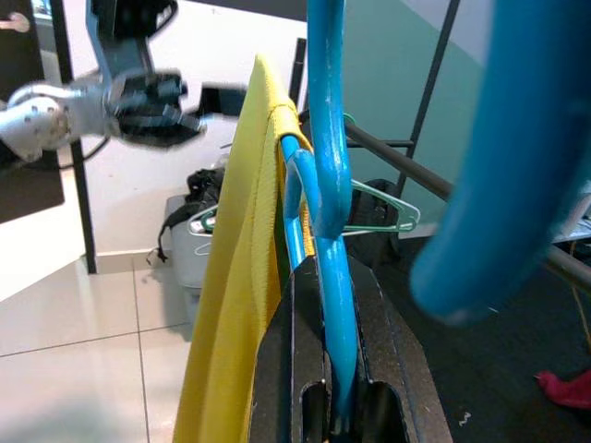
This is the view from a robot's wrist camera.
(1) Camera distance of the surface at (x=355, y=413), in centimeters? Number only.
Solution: 6.8
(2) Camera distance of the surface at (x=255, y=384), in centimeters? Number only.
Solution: 6.4
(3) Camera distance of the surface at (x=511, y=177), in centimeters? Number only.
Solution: 6.6
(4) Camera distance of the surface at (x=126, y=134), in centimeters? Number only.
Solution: 36.6
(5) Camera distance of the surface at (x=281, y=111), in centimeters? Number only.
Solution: 13.7
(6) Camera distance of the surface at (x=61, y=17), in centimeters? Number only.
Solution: 106.4
